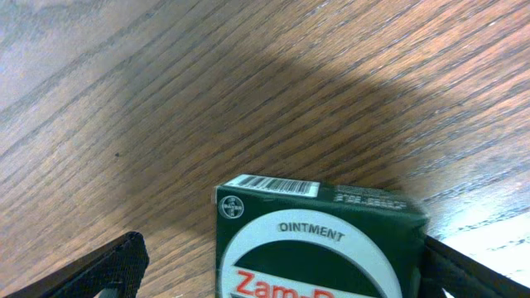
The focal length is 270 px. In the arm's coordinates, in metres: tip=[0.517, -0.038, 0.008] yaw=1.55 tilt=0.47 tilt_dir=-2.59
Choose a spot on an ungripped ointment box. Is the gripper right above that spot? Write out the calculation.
Ungripped ointment box: at (319, 236)
Where the gripper would land: (264, 244)
Error right in the picture ≈ 0.021 m
Error up in the picture ≈ 0.010 m
Picture right, in the arm's axes = (cos(yaw), sin(yaw)) = (cos(1.55), sin(1.55)) = (0.021, 1.000)
Picture up, in the arm's axes = (-sin(yaw), cos(yaw)) = (-1.000, 0.021)
Move = error right × picture right + error up × picture up = 0.021 × (0.021, 1.000) + 0.010 × (-1.000, 0.021) = (-0.010, 0.021) m
Target = tip + move = (0.517, -0.038) + (-0.010, 0.021) = (0.507, -0.017) m
Length of the move = √((-0.010)² + 0.021²) = 0.023 m
Lined up (within 0.02 m)? 0.023 ≥ 0.02, so no
